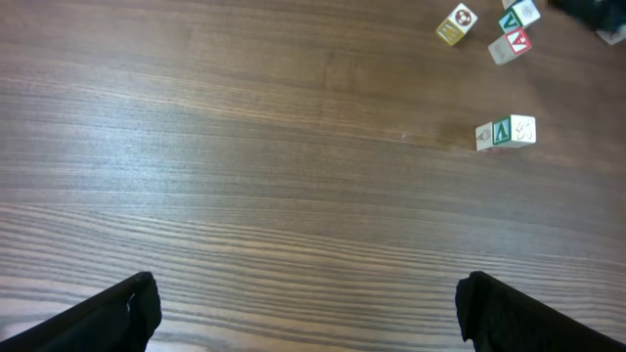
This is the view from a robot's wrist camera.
From where this photo was taken, how far away is the cube at (455, 25)? -> Roughly 385 millimeters
Homework: in the wrist camera image, how far above or below the gripper axis is the cube at (455, 25)? -> Up 68 millimeters
In which lateral direction, left or right, does the cube at (455, 25) sit relative to the gripper? -> Right
